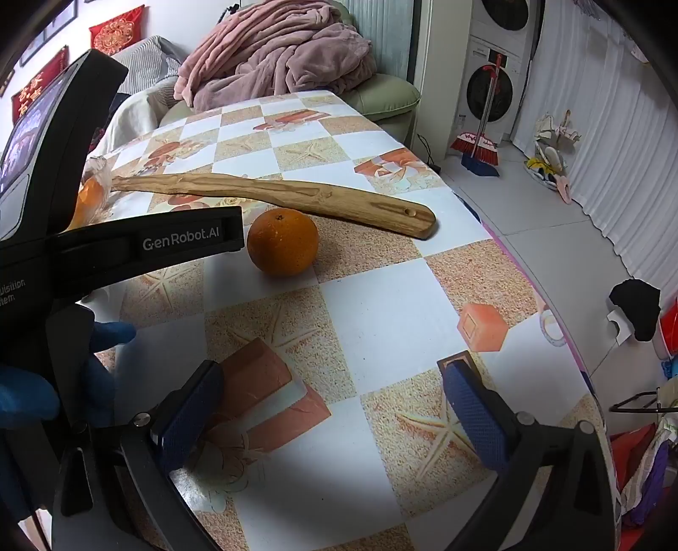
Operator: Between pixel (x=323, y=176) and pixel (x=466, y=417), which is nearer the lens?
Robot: pixel (x=466, y=417)
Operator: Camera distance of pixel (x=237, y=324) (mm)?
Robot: 128 mm
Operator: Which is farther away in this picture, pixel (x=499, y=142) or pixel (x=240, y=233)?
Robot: pixel (x=499, y=142)
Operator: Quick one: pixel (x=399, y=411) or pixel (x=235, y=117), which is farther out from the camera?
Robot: pixel (x=235, y=117)
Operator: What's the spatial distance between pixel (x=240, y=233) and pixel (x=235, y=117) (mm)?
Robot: 335 mm
